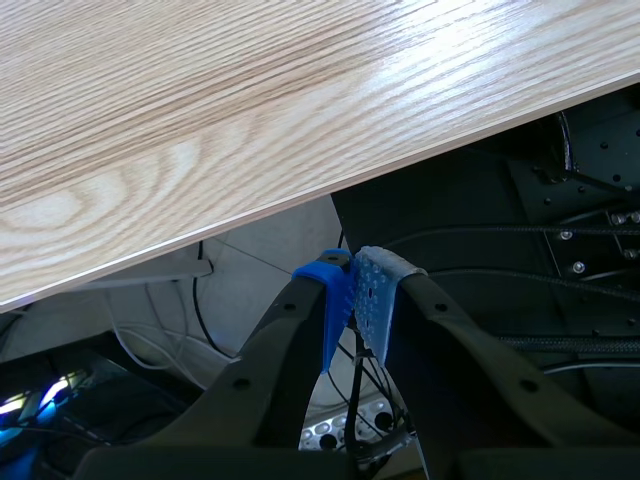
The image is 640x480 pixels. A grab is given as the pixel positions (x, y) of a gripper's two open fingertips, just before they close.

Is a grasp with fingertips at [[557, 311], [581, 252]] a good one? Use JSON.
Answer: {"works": true}

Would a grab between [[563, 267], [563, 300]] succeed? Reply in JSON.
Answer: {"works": true}

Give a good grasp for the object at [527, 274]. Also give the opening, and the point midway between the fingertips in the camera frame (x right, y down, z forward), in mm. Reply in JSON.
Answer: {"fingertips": [[557, 297], [563, 265]], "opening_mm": 25, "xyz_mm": [185, 26, 304]}

